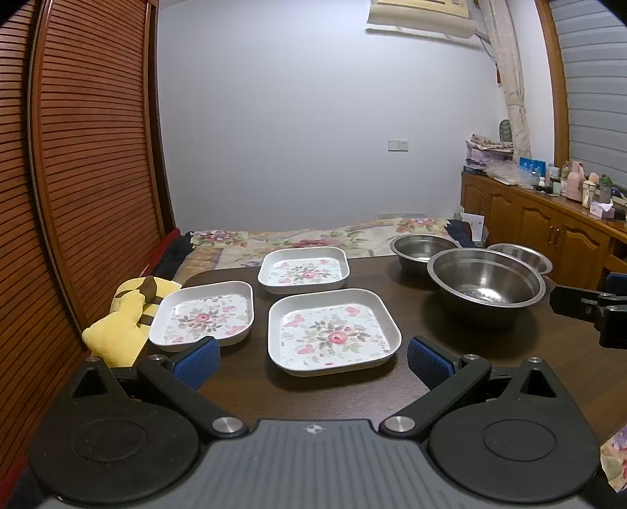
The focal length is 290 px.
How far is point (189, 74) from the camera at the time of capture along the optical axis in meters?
1.769

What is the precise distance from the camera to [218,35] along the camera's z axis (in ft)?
5.364

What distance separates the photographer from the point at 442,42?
1691 mm

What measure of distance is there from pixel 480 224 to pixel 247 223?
1.862 m

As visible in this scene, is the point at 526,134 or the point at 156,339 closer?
the point at 156,339

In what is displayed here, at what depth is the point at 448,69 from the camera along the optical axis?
70.95 inches

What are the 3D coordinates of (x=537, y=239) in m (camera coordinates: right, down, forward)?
(1.299, -0.199, 1.342)

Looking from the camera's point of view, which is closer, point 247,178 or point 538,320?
point 538,320

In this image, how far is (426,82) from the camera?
186.5 cm

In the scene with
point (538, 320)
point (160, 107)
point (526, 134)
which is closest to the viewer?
point (538, 320)

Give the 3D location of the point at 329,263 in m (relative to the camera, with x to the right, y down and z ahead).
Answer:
(0.025, -0.018, 0.543)

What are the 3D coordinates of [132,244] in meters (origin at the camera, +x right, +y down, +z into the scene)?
(-0.751, -0.116, 1.022)

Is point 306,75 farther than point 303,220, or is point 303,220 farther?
point 303,220

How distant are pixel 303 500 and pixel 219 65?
250.8cm

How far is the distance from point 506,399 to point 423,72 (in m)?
2.553

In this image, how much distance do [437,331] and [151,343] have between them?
0.387 metres

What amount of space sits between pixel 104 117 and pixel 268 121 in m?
1.452

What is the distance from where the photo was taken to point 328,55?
1777mm

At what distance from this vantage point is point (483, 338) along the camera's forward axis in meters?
0.320

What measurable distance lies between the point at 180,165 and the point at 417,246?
7.239 ft

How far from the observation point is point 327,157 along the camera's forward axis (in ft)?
7.026

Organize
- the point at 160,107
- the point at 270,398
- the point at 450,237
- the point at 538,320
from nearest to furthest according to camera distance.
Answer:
the point at 270,398, the point at 538,320, the point at 450,237, the point at 160,107

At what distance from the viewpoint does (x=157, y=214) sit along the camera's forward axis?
1234 mm
